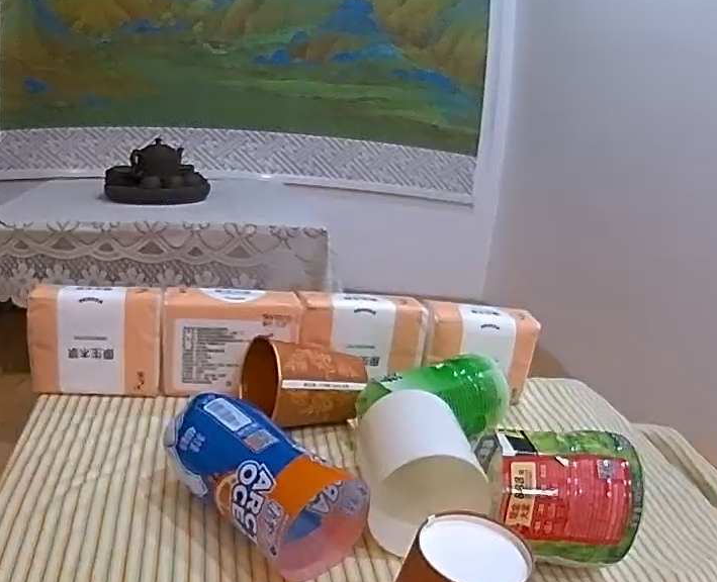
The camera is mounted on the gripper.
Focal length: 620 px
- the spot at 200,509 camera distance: 0.36 m
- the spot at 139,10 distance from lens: 1.60 m
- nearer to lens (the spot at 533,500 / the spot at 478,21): the spot at 533,500
